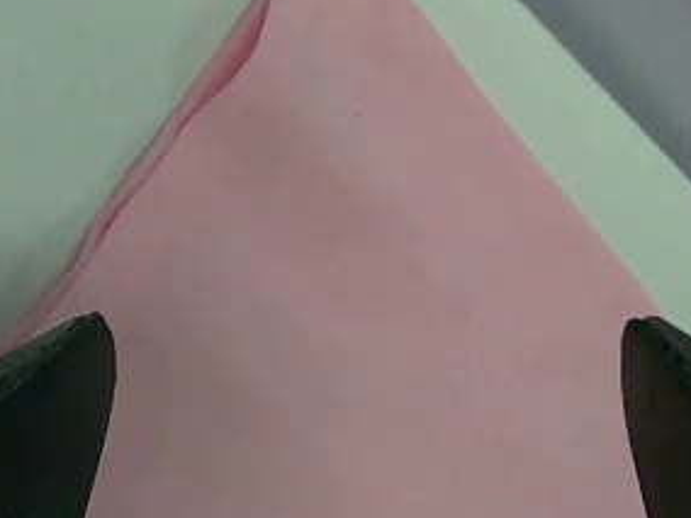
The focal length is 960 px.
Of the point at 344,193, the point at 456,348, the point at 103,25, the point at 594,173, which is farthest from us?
the point at 594,173

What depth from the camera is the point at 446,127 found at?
31.0cm

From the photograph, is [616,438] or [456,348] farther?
[616,438]

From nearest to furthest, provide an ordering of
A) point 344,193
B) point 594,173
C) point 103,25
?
1. point 103,25
2. point 344,193
3. point 594,173

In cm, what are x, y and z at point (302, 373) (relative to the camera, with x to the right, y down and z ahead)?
(-1.2, 3.2, 27.8)

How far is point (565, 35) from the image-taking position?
0.34 m

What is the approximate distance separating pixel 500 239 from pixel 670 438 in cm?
20.3

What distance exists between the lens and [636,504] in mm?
365

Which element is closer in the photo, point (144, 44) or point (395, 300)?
point (144, 44)

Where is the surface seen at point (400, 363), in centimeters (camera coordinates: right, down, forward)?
(1.7, 3.2, 29.8)

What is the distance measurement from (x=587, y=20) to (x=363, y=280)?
0.12m

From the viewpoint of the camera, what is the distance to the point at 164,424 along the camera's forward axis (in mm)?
254

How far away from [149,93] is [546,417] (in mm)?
178

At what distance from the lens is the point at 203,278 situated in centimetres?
26.0

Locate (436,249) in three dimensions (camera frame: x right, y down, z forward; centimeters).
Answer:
(2.9, -0.4, 30.7)

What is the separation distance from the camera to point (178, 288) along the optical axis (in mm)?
255

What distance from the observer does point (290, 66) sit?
27.4cm

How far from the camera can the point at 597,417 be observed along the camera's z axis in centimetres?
35.2

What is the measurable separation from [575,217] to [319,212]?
0.11 meters

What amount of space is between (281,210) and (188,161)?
31 millimetres

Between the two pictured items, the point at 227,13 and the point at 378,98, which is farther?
the point at 378,98

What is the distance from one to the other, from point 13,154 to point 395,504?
15.3 centimetres

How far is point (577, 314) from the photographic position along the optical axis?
346 millimetres
